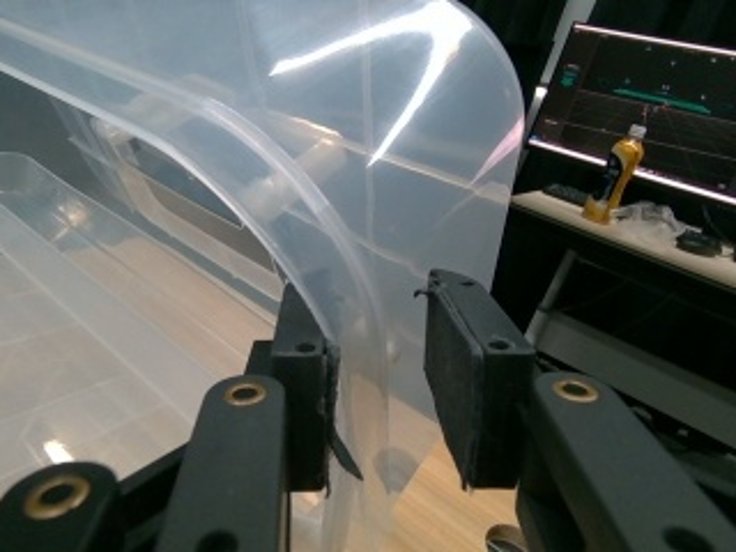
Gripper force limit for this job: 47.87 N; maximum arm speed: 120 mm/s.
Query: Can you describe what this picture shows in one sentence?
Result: A black two-fingered gripper is positioned around the edge of a clear plastic container, with a desk holding a screen and a bottle in the background.
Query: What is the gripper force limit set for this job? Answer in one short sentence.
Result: The gripper force limit is 47.87 N.
Query: What's the range from the camera to the surface at [688, 125]? Give it in metres. Digits only.
Result: 1.35
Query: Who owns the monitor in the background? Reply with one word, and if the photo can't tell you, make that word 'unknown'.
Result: Unknown
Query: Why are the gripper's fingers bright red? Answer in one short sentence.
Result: The gripper's fingers are actually black, not bright red.
Query: Which of these two is further from the camera: the surface at [647, 254], the yellow bottle at [615, 173]?
Result: yellow bottle at [615, 173]
